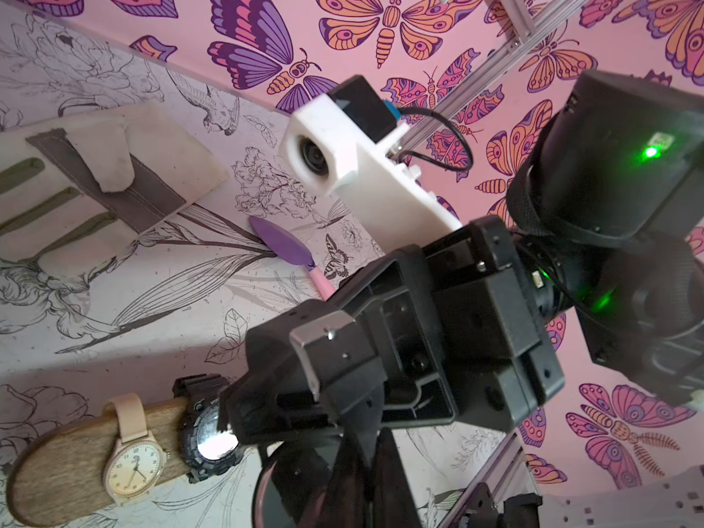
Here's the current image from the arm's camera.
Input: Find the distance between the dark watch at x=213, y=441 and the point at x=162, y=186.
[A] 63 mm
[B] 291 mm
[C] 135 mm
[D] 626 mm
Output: [B] 291 mm
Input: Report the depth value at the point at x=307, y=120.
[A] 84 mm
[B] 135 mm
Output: [B] 135 mm
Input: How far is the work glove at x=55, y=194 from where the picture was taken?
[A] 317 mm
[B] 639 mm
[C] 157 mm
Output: [A] 317 mm
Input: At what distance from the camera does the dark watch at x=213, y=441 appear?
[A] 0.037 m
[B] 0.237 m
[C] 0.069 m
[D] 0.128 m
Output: [B] 0.237 m
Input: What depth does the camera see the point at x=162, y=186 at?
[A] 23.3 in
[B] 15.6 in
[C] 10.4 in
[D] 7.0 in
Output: [B] 15.6 in
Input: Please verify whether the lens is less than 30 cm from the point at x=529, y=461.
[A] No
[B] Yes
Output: [A] No
